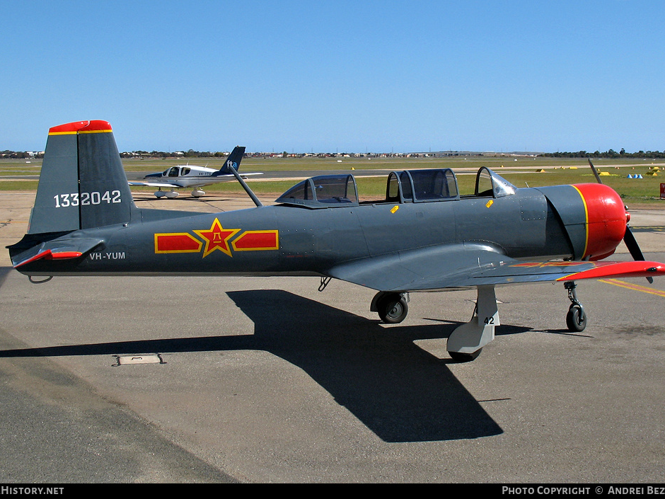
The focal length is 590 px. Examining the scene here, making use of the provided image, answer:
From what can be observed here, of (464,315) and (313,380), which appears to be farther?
(464,315)

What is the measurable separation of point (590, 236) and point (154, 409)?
6.72 metres

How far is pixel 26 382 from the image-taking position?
7104 mm

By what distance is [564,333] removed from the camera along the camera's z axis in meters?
9.03

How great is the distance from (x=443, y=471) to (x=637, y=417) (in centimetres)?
244

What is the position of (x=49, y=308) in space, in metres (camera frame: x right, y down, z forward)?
(-5.00, 1.04, 10.59)

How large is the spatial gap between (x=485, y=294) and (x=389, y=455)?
2891 mm

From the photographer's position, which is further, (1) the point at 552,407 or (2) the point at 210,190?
(2) the point at 210,190

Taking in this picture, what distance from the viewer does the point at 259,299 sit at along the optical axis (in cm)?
1151

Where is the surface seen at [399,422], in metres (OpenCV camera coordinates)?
(0.68, 1.77, 6.06)

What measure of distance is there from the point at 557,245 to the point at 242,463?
607 cm

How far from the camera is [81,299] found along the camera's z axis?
1131 centimetres

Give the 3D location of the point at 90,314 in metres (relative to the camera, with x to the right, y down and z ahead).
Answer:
(-4.14, 1.11, 10.21)

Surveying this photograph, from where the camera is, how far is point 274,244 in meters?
8.47

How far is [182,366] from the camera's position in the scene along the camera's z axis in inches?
305

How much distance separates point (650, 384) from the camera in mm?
6977

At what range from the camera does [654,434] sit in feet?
18.7

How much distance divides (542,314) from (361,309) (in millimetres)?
3134

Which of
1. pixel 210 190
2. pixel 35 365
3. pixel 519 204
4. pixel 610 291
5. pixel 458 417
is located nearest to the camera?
pixel 458 417

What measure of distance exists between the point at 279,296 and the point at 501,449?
6.84 metres

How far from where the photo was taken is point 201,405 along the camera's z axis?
6488 millimetres

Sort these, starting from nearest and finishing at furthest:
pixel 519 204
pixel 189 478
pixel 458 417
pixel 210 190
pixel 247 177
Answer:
pixel 189 478 → pixel 458 417 → pixel 519 204 → pixel 210 190 → pixel 247 177

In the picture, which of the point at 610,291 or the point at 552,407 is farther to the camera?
the point at 610,291
